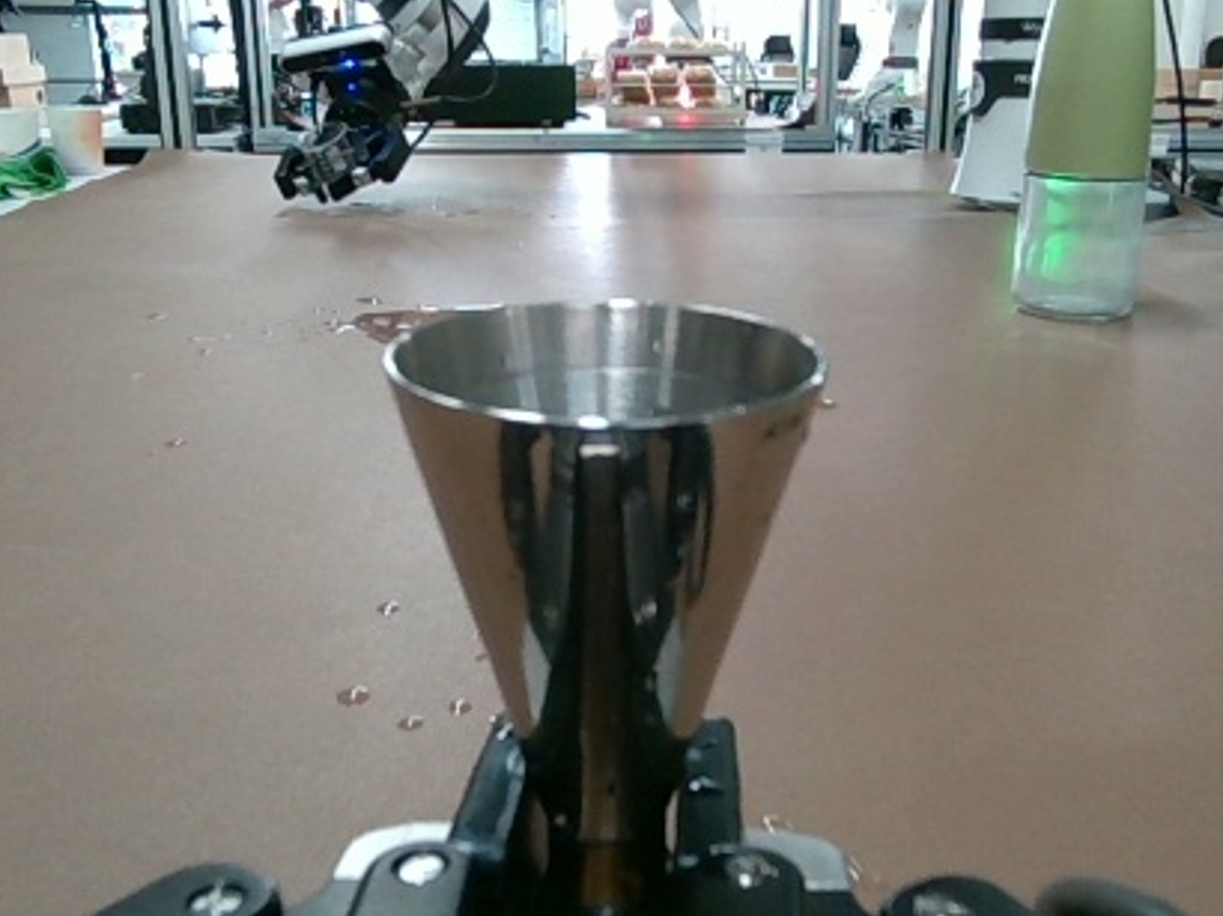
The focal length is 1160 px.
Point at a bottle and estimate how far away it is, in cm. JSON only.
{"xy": [1087, 147], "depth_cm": 66.0}
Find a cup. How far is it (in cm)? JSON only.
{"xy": [73, 120], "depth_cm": 152.4}
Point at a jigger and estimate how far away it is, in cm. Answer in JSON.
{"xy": [604, 446], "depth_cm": 10.8}
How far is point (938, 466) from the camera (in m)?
0.44
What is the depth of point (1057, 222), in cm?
68.0
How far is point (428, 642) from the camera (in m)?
0.30
